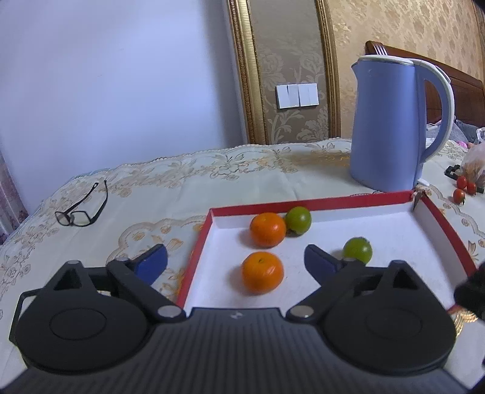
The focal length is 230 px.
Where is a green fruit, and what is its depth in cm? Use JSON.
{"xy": [299, 218], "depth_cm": 26.9}
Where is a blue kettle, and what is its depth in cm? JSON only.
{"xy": [389, 152], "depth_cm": 30.4}
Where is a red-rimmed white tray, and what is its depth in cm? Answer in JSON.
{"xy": [418, 235], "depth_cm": 22.7}
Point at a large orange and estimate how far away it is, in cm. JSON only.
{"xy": [261, 268], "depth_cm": 20.3}
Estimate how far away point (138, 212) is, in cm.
38.8
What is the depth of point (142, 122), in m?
0.824
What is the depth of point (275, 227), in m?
0.259
